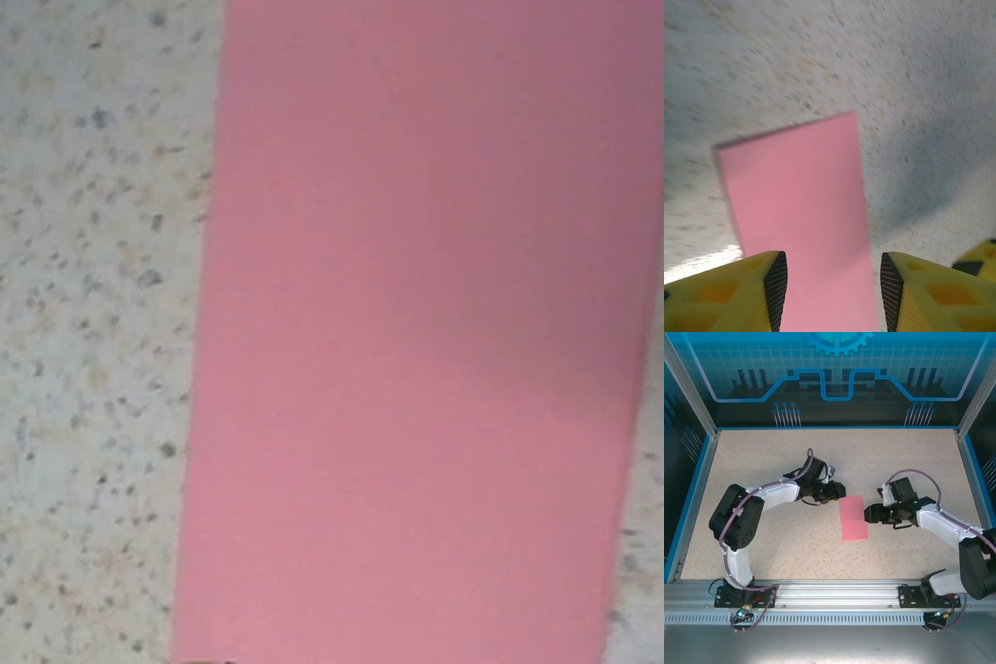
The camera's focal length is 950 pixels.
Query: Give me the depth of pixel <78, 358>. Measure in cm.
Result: about 22.9 centimetres
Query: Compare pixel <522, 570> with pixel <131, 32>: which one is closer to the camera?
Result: pixel <522, 570>
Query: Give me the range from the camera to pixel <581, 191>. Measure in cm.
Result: about 14.8 centimetres
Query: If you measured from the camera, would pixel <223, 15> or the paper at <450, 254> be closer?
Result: the paper at <450, 254>
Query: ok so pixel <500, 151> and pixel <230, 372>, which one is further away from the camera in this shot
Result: pixel <230, 372>
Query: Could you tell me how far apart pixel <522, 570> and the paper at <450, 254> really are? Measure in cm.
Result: about 5.6 centimetres
